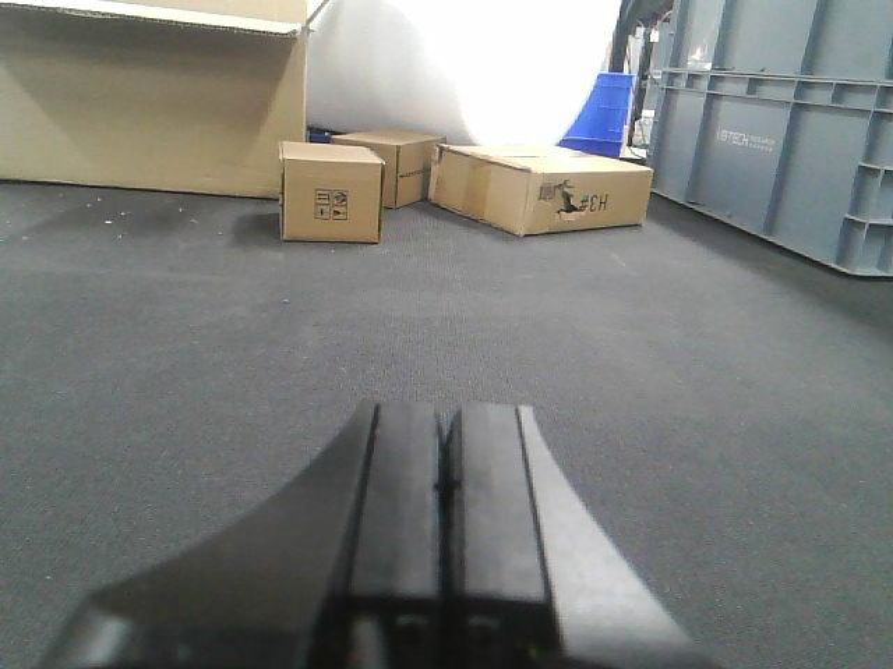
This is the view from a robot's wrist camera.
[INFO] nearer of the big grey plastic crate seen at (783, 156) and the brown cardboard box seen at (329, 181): the brown cardboard box
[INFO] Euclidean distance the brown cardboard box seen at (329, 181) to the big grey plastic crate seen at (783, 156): 0.61 m
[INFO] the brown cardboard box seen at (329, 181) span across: 0.11 m
